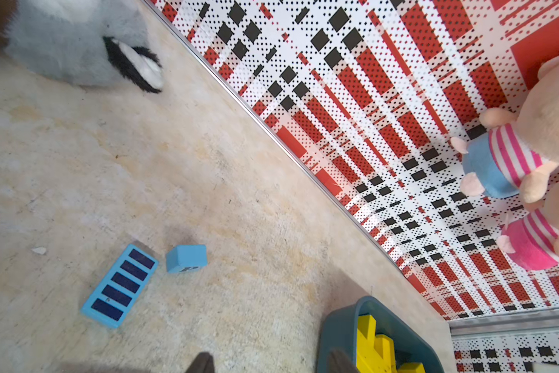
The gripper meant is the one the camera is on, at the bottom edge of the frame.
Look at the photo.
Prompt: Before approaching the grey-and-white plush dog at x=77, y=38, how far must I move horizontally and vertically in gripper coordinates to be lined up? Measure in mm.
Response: 144 mm to the left, 115 mm up

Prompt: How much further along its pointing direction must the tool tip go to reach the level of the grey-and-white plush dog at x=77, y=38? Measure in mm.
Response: approximately 166 mm

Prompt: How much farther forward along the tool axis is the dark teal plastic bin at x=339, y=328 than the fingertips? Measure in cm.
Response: approximately 16.5 cm

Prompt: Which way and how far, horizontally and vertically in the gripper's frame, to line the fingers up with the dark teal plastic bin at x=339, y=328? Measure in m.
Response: 0.088 m to the right, 0.170 m down

